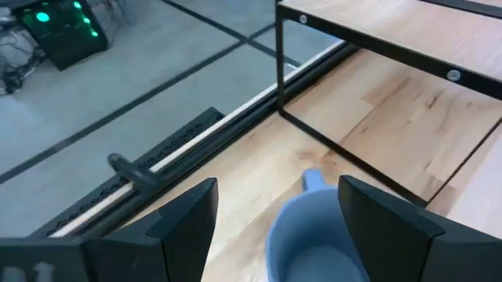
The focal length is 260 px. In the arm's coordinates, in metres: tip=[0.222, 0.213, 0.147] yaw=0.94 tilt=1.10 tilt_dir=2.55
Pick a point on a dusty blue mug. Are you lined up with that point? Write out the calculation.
Dusty blue mug: at (311, 251)
Going straight down, the gripper lands at: (278, 247)
Error right in the picture ≈ 0.030 m
Error up in the picture ≈ 0.025 m
Picture right, in the arm's axes = (cos(yaw), sin(yaw)) = (cos(0.94), sin(0.94)) = (0.590, 0.808)
Picture up, in the arm's axes = (-sin(yaw), cos(yaw)) = (-0.808, 0.590)
Move = error right × picture right + error up × picture up = 0.030 × (0.590, 0.808) + 0.025 × (-0.808, 0.590) = (-0.003, 0.039) m
Goal = tip + move = (0.222, 0.213) + (-0.003, 0.039) = (0.219, 0.252) m
Length of the move = √((-0.003)² + 0.039²) = 0.039 m
Lined up (within 0.02 m)? 0.039 ≥ 0.02, so no
